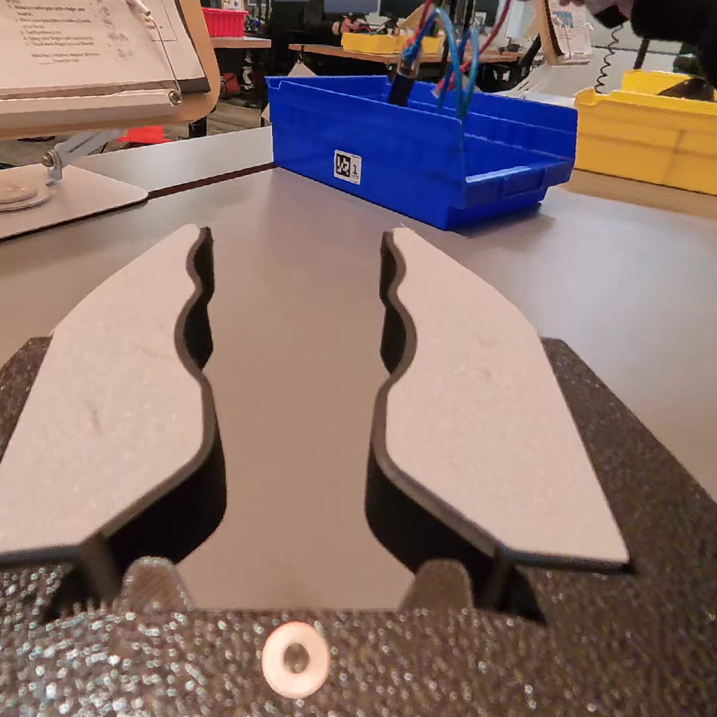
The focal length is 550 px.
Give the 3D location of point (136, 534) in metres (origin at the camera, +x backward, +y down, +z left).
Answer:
(-0.066, 0.020, 0.026)

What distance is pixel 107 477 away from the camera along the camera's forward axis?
6.9 cm

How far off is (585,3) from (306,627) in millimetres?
607

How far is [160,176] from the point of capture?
1.841ft

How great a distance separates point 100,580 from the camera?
0.065 m

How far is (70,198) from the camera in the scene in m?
0.468

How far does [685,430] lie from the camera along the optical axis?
0.306 metres

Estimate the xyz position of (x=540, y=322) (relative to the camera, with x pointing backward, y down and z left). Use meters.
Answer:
(-0.386, -0.029, -0.119)

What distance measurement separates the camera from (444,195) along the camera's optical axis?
497 mm

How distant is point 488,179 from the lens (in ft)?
1.651

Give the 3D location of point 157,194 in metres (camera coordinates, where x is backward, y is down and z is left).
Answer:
(-0.521, -0.169, 0.204)

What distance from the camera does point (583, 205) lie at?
643 mm

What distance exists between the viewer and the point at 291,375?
0.975 feet
